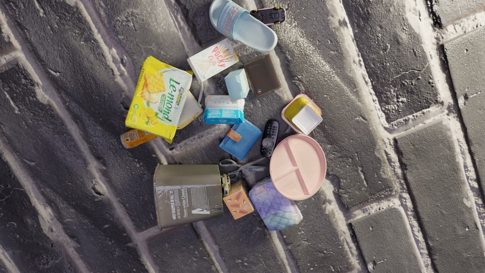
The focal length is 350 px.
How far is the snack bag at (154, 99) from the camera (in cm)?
110.2
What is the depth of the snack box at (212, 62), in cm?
112.0
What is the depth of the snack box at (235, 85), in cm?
110.5
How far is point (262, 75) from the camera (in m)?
1.167
